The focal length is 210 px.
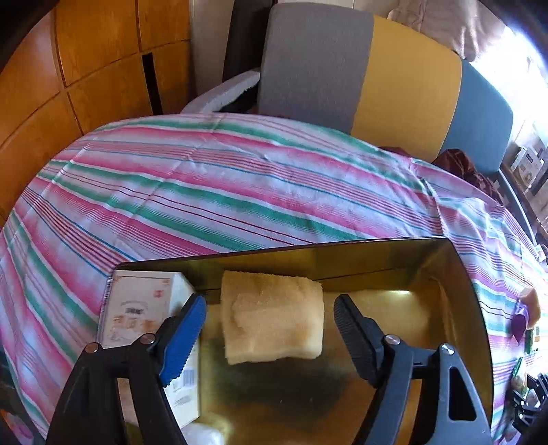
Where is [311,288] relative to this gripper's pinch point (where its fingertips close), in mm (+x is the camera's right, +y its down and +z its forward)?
(29, -1, 10)

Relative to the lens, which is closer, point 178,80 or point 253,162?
point 253,162

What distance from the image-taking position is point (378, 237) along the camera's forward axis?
0.641 ft

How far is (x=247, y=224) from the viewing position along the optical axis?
19.9 centimetres

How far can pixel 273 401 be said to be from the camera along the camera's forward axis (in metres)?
0.116

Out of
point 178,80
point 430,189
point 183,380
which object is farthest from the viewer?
point 178,80

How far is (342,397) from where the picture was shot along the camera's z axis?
0.117 m

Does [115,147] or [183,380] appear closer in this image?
[183,380]

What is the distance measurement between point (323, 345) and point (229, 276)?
87 millimetres

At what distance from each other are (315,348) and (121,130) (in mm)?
501

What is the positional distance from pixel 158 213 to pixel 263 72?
2.374 feet

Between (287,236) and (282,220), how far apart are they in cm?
1.9

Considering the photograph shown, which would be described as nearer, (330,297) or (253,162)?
(330,297)

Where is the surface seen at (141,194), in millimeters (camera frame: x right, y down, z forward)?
(-156, -55, 220)

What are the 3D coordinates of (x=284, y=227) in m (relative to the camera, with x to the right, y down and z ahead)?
(0.014, -0.011, 0.198)

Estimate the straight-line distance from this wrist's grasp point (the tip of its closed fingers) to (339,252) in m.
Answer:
0.054

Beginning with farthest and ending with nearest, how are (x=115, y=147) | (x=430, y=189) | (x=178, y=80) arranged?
1. (x=178, y=80)
2. (x=115, y=147)
3. (x=430, y=189)

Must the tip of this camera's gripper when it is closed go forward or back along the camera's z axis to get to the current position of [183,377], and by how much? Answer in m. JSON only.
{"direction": "back", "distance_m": 0.030}

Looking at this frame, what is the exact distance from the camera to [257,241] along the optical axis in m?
0.189

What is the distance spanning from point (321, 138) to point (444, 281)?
9.70 inches

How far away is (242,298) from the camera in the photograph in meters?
0.125

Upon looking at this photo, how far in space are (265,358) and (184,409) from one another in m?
0.062

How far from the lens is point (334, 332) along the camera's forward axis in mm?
145

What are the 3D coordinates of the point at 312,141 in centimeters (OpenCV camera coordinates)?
(6.1, -14.0, 27.6)

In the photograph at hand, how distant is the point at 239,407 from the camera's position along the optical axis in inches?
4.43

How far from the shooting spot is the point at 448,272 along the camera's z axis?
137 mm

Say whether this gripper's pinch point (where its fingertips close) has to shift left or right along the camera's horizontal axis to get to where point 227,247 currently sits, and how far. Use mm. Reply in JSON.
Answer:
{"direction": "left", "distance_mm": 37}
